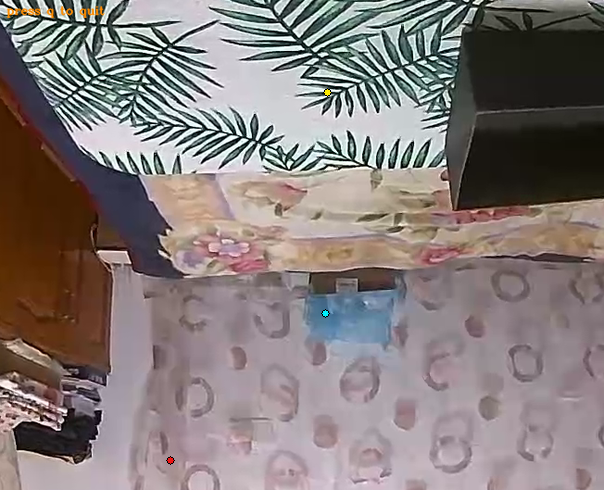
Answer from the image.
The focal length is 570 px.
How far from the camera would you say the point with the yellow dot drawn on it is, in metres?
Around 0.36 m.
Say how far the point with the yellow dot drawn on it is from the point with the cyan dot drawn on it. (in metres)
Around 1.83 m.
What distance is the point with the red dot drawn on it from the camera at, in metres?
Around 2.07 m.
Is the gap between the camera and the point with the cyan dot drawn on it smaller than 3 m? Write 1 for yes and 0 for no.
1
